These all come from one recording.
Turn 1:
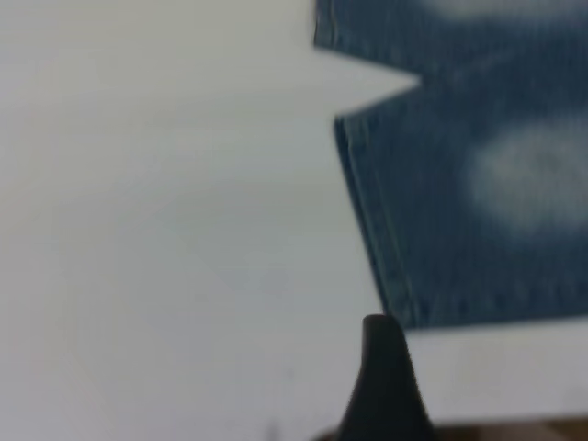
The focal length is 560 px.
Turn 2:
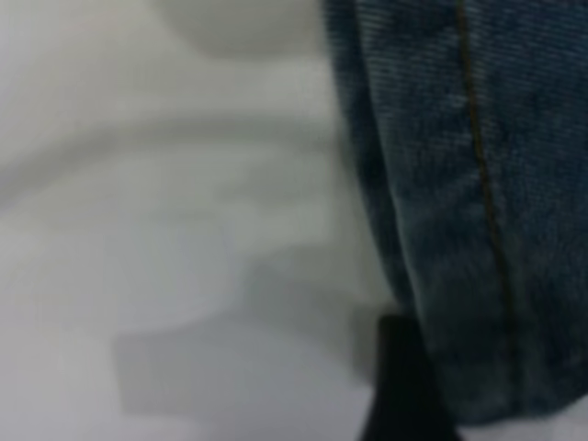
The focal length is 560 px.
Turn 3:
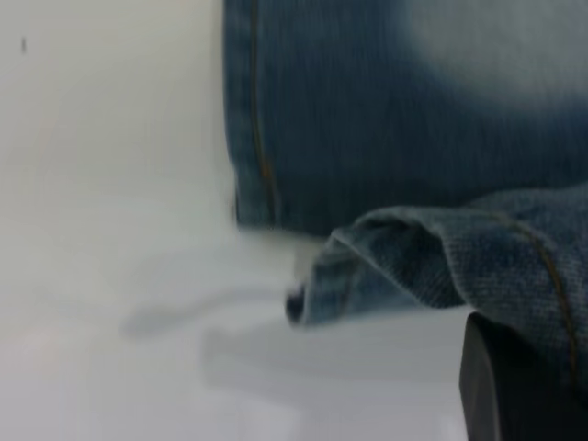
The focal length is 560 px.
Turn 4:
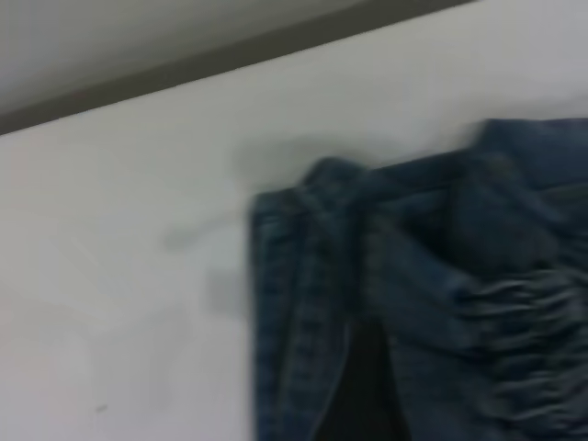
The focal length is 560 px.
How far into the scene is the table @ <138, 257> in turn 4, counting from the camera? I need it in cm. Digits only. 30.5
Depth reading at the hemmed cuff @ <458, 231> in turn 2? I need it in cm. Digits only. 11.3
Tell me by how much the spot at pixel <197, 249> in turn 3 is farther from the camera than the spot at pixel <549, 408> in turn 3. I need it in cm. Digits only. 14.4
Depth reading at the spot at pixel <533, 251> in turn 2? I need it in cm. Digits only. 11.3
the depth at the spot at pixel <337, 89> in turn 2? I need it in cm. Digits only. 10.4
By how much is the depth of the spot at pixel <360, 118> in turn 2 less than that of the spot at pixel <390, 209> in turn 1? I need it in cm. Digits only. 32.7
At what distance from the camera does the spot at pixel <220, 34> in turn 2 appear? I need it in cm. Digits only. 9.6
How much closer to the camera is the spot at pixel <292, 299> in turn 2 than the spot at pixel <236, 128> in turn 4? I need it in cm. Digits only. 21.2
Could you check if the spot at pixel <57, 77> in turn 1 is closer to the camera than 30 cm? No.
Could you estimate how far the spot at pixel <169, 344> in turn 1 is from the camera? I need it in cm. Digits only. 38.6
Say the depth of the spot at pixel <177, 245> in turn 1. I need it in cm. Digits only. 41.8
